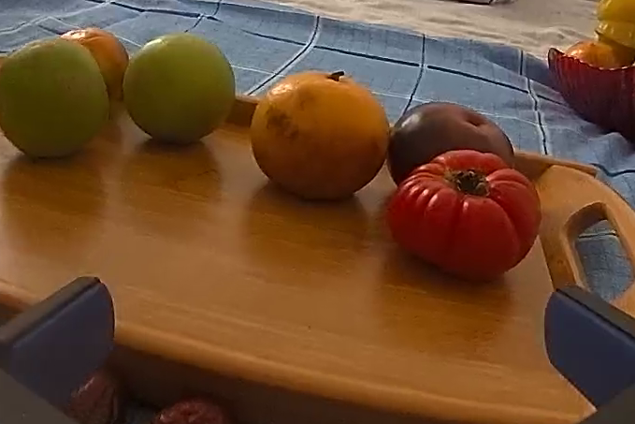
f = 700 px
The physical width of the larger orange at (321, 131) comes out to 6.4 cm.
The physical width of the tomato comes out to 5.9 cm.
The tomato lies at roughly 26.6 cm from the camera.
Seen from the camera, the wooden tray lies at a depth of 24.3 cm.
